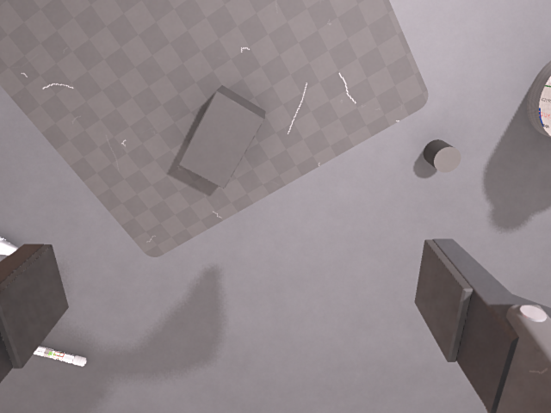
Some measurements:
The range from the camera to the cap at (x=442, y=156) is 29 cm.
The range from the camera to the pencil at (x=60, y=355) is 39 cm.
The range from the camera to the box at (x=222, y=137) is 27 cm.
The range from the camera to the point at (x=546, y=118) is 28 cm.
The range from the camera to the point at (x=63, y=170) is 32 cm.
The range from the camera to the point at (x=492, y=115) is 30 cm.
